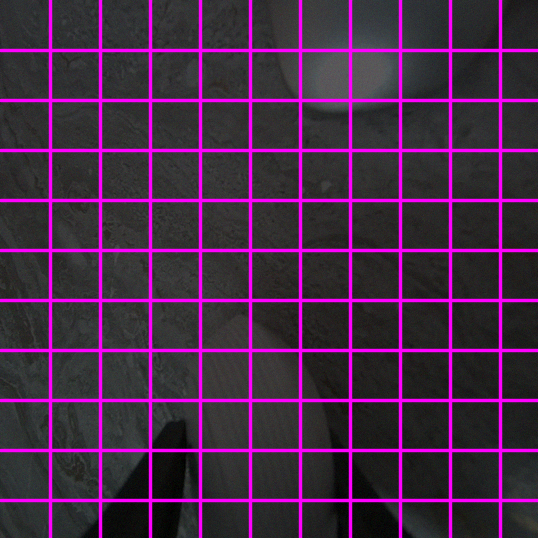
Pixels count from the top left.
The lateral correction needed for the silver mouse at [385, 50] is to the right.
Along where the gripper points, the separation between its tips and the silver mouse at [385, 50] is 0.029 m.
